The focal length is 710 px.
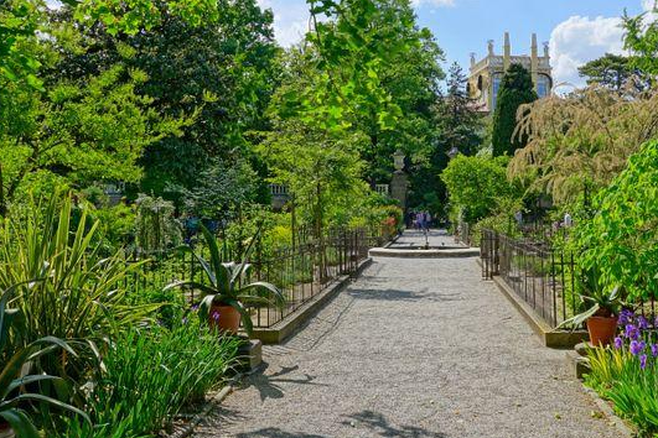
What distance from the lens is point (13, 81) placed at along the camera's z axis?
24.6 ft

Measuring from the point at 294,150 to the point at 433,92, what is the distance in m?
35.0

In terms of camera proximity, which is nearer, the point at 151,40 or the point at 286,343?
the point at 286,343

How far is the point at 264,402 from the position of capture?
22.0ft

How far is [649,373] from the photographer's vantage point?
5.52 meters

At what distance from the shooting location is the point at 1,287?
571cm

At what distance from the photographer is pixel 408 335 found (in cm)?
992

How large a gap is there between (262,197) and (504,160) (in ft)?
38.6

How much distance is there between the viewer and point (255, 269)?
1094 cm

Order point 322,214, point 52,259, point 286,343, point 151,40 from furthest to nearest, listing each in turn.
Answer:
point 151,40, point 322,214, point 286,343, point 52,259

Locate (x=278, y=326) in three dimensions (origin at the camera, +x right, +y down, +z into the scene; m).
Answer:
(-0.66, 1.44, 9.80)

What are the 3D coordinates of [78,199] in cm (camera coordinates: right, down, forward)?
(-418, -34, 1258)

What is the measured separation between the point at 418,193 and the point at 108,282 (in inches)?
1725

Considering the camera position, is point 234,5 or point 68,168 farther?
point 68,168

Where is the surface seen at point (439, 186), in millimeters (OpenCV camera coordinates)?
(7718, -2294, 48996)

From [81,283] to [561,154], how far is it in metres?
10.6

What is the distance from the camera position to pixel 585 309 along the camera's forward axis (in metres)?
8.22

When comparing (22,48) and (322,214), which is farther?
(322,214)

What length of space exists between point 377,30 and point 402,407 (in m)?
3.53

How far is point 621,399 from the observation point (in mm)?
5618

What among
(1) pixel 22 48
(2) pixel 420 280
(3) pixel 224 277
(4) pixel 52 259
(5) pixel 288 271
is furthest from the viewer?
(2) pixel 420 280

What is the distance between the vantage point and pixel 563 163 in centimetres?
1320

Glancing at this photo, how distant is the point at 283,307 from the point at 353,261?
8.02 meters
